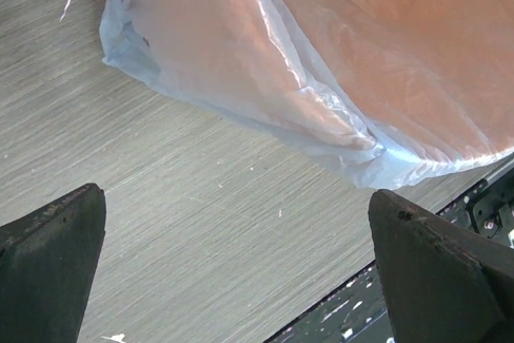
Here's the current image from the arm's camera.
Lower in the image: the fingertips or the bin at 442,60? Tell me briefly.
The fingertips are lower in the image.

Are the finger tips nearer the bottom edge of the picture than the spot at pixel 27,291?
No.

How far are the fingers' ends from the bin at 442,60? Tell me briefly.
Distance is 8.1 in.

